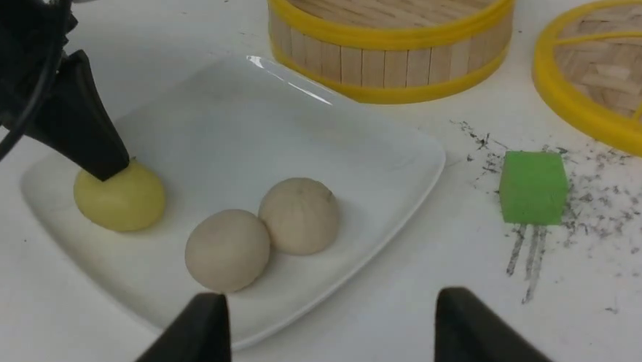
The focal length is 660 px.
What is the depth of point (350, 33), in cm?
51.8
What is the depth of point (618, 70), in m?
0.515
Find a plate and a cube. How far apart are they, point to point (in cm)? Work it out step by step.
Plate: pixel (248, 128), depth ≈ 52.8 cm
Cube: pixel (533, 180), depth ≈ 42.2 cm
Difference across the image ≈ 19.5 cm
Depth difference = 52.8 − 42.2 = 10.6 cm
Distance = √(difference across the image² + depth difference²) = √(19.5² + 10.6²) = 22.2 cm
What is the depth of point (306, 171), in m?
0.483
